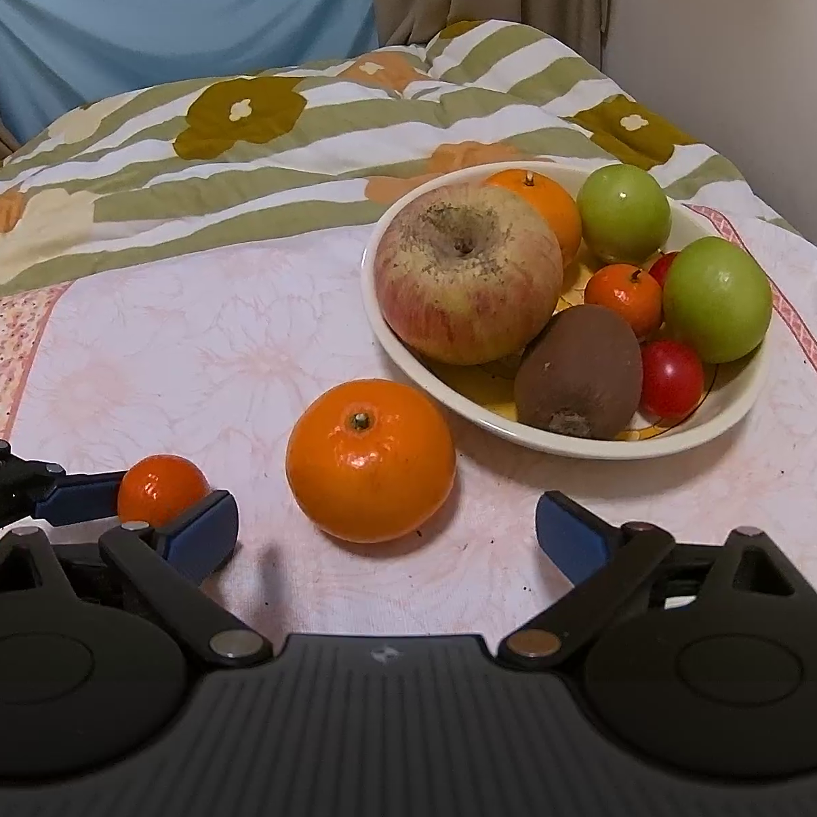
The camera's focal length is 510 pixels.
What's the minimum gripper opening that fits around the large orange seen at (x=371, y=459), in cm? 5.7 cm
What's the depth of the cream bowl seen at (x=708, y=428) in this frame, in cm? 15.7 cm
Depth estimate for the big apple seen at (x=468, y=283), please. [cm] 16.5 cm
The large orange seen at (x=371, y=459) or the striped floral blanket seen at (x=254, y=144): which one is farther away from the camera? The striped floral blanket
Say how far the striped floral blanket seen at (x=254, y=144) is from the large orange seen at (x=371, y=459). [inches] 29.0 in
